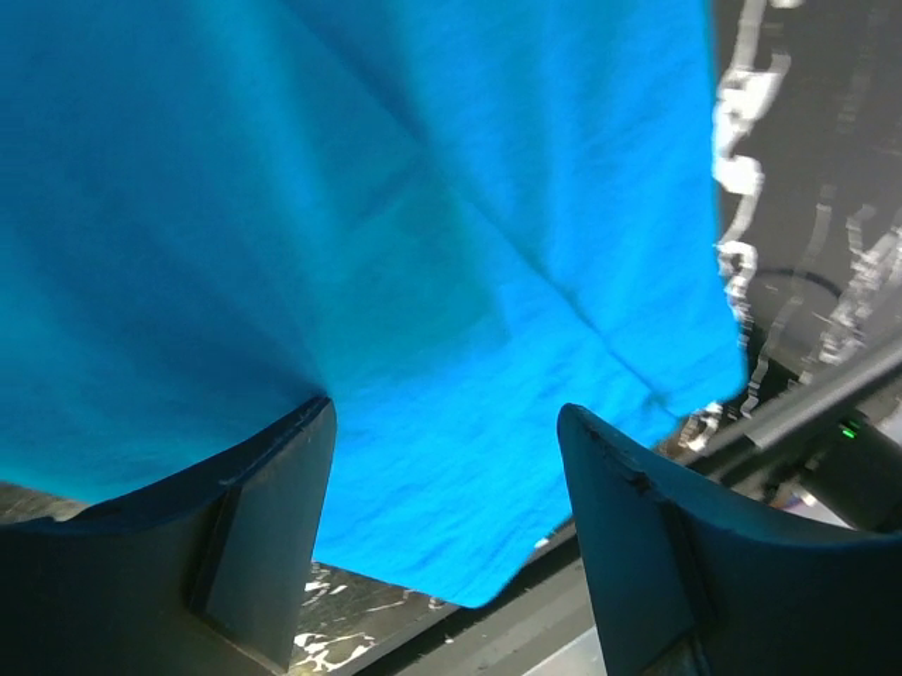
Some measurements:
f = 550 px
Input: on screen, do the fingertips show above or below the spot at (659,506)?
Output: Above
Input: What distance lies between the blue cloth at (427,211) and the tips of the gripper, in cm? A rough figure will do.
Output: About 5 cm
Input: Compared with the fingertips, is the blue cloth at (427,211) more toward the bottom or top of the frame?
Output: Top
